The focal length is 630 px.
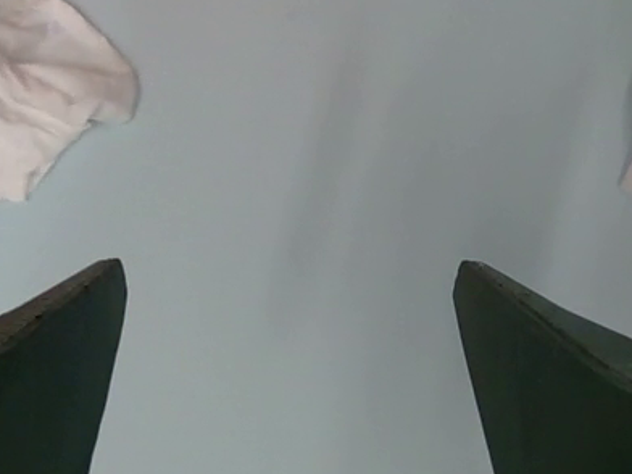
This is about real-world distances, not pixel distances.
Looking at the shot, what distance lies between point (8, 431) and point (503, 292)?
0.09 m

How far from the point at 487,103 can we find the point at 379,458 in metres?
0.21

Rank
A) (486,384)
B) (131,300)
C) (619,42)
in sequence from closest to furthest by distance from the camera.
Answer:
(486,384) → (619,42) → (131,300)

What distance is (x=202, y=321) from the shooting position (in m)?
0.42

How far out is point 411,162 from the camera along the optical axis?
1.232 feet

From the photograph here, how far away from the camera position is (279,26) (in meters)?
0.42

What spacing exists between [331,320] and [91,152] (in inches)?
9.08

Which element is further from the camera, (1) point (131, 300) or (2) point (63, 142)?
(2) point (63, 142)

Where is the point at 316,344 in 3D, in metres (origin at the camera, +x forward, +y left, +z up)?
(0.386, 0.000, -0.064)

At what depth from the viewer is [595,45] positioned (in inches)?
13.54

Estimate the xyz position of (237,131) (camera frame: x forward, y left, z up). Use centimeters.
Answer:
(42.4, 5.3, 7.2)

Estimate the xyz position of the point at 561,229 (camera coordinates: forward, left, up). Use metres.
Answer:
(0.340, -0.131, 0.004)

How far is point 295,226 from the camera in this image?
1.311 ft

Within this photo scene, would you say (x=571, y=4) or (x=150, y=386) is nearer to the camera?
(x=571, y=4)

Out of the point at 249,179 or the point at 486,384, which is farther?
the point at 249,179

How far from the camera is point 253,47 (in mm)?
427

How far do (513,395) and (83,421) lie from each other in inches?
3.14

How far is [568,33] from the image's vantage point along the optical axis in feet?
1.15

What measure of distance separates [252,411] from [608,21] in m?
0.31

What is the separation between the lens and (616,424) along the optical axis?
0.08m

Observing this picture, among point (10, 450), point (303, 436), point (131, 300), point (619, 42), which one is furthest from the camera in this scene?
point (131, 300)

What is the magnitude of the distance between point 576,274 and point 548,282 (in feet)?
0.05

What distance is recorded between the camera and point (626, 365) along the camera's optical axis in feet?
0.28
